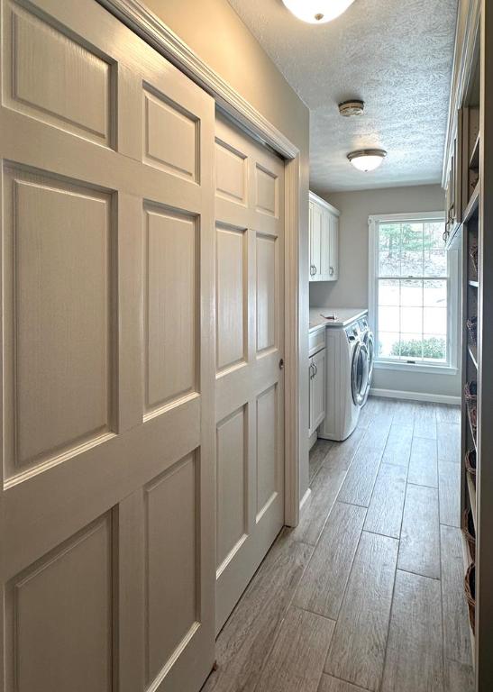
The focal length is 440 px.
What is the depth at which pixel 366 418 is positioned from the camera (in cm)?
446

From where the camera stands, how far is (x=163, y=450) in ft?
4.17

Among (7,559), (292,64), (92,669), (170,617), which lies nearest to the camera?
(7,559)

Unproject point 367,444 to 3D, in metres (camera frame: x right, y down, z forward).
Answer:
(1.03, 0.84, 3.73)

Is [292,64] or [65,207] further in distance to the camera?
[292,64]

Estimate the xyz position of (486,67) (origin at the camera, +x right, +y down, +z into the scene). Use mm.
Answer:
(624, -726, 1136)

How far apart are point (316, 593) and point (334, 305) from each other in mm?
3884

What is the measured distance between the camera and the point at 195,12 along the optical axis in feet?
4.56

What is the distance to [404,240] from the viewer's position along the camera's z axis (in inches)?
198

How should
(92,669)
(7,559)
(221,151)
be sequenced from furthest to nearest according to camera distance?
1. (221,151)
2. (92,669)
3. (7,559)

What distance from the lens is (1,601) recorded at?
80 cm

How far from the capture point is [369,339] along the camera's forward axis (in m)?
4.77

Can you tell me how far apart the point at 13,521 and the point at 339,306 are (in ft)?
16.0

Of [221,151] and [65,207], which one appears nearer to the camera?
[65,207]

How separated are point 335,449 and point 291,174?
7.50ft

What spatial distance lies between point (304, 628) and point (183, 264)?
1.50 metres

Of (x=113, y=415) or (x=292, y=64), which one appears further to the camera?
(x=292, y=64)

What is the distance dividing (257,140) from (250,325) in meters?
0.83

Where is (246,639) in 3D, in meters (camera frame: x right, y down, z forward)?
(0.00, 1.14, 1.70)

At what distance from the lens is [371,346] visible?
4.86m

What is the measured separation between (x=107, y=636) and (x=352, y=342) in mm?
3198

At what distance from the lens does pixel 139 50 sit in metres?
1.11

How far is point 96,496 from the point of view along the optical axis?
3.35 feet
